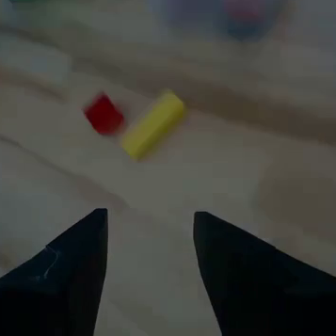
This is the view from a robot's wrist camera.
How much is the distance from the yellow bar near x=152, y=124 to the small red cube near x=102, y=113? 2.3in
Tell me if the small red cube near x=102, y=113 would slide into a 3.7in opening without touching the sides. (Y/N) Y
